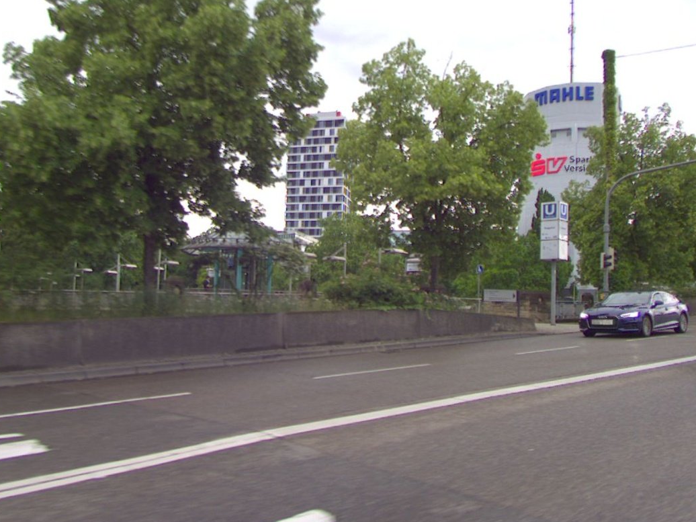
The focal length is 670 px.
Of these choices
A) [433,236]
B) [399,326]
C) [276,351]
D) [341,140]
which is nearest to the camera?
[276,351]

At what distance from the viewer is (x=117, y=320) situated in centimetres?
1258

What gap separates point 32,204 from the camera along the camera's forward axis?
46.4 feet

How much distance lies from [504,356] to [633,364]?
265 centimetres

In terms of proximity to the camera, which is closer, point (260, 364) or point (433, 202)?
point (260, 364)

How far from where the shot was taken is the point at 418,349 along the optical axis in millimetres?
16680

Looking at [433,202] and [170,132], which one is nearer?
[170,132]

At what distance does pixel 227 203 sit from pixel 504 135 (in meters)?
10.1

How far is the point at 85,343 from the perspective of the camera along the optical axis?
12.0 meters

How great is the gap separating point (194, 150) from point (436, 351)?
7.18m

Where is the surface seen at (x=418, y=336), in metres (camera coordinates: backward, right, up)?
(-18.87, 1.91, -2.00)

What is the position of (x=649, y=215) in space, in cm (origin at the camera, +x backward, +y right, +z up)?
(-3093, 1295, 188)

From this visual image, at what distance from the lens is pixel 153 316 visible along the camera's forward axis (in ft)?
43.0

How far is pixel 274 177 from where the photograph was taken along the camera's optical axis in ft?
52.1

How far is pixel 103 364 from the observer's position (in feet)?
39.2

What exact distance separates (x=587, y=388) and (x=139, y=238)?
32.5 feet

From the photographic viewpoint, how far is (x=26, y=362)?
36.9 ft

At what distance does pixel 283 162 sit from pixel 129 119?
14.0 feet

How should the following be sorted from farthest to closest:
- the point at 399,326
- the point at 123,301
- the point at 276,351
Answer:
the point at 399,326
the point at 276,351
the point at 123,301

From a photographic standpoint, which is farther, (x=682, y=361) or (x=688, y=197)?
(x=688, y=197)

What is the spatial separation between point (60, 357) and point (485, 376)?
7.43 m

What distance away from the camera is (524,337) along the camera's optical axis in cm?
2033

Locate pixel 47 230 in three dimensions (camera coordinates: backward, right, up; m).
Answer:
(-12.68, -5.99, 0.60)
